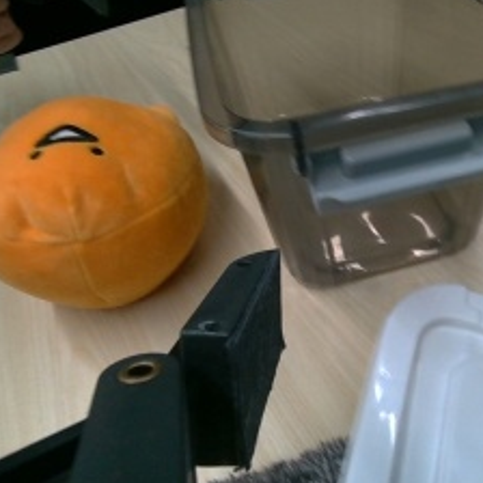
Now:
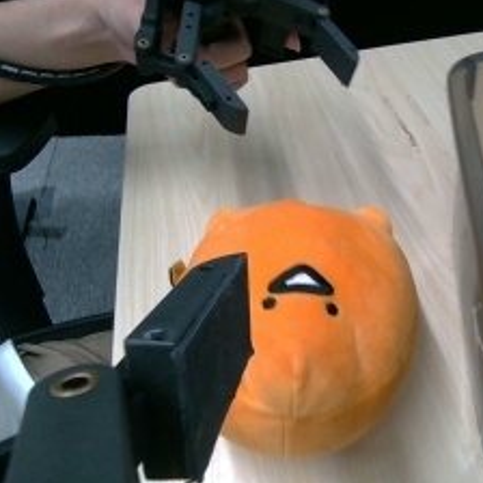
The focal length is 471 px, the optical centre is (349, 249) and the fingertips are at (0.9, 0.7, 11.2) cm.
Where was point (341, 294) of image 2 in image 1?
[106, 141]
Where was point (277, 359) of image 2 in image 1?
[48, 190]
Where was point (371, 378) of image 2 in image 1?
[148, 202]
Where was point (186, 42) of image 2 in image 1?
out of view
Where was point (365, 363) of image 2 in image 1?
[138, 189]
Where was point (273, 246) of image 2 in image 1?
[38, 120]
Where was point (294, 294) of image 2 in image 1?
[58, 144]
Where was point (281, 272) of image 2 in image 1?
[45, 132]
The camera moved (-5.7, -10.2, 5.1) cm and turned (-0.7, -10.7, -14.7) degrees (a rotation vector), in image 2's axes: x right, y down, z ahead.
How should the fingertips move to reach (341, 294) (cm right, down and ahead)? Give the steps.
Same point in image 1: (106, 141)
Lens distortion: small
Without the rotation = (106, 141) rotated by (0.7, 10.7, 14.7) degrees = (240, 99)
Parallax in y = 99 - 294 = -195 px
Pixels from centre = 99 - 249 = -150 px
Depth = (focal length × move down - pixels from centre × move ahead) / parallax = (471 × (-10.2) - (-150) × 5.1) / (-195) = (-4804.2 - (-765)) / (-195) = -4039.2 / (-195) = 20.7 cm
Right of the camera = (x - centre x) × depth / focal length = (341 - 349) × 20.7 / 471 = -0.4 cm
Down from the camera = (y - centre y) × depth / focal length = (294 - 249) × 20.7 / 471 = 2.0 cm
Offset = (right, down, depth) - fingertips = (-0.4, 2.0, 20.7) - (0.9, 0.7, 11.2) = (-1.3, 1.3, 9.5) cm
Is that point where the fingertips would close? no
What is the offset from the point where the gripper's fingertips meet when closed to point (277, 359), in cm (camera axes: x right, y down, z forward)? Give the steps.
Same point in image 1: (48, 190)
Lens distortion: small
Without the rotation = (48, 190) rotated by (0.7, 10.7, 14.7) degrees = (181, 132)
Parallax in y = 132 - 359 = -227 px
Pixels from centre = 132 - 249 = -117 px
Depth = (focal length × move down - pixels from centre × move ahead) / parallax = (471 × (-10.2) - (-117) × 5.1) / (-227) = (-4804.2 - (-596.7)) / (-227) = -4207.5 / (-227) = 18.5 cm
Right of the camera = (x - centre x) × depth / focal length = (277 - 349) × 18.5 / 471 = -2.8 cm
Down from the camera = (y - centre y) × depth / focal length = (359 - 249) × 18.5 / 471 = 4.3 cm
Offset = (right, down, depth) - fingertips = (-2.8, 4.3, 18.5) - (0.9, 0.7, 11.2) = (-3.7, 3.6, 7.3) cm
Is that point where the fingertips would close? no
